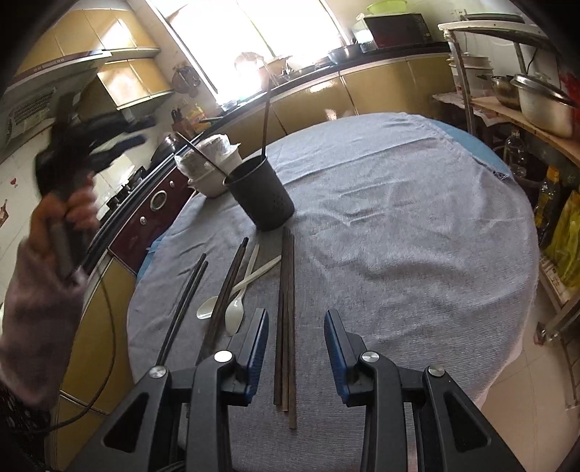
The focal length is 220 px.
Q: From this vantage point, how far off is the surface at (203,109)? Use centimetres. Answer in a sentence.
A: The surface at (203,109) lies at roughly 143.3cm from the camera.
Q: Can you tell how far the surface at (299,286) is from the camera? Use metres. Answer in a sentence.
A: The distance between the lens and the surface at (299,286) is 0.257m.
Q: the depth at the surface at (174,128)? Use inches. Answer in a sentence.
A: The camera sees the surface at (174,128) at a depth of 55.2in.
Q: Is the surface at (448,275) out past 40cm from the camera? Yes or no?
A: No.
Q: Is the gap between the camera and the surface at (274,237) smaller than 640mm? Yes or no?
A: Yes.
